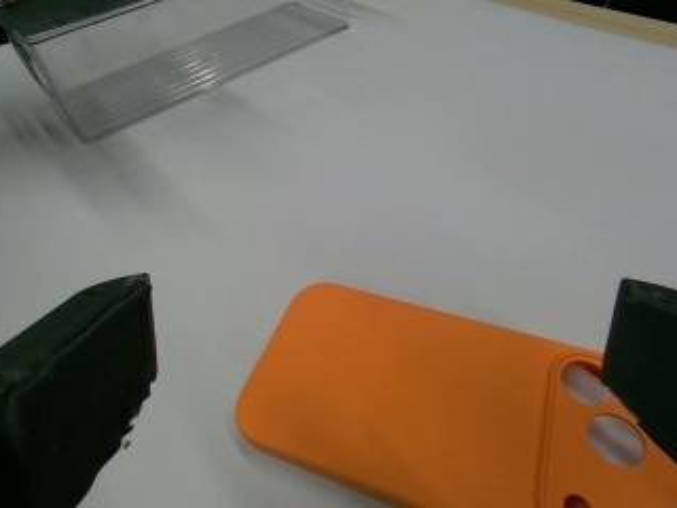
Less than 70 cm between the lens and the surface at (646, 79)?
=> Yes.
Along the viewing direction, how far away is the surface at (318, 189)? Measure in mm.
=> ~268 mm.
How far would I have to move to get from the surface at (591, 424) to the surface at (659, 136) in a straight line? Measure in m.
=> ~0.198 m.
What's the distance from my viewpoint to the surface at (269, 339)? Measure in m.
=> ~0.186 m.
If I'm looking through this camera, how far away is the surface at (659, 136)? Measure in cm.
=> ~27.1 cm.
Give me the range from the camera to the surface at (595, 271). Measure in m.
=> ~0.210 m.
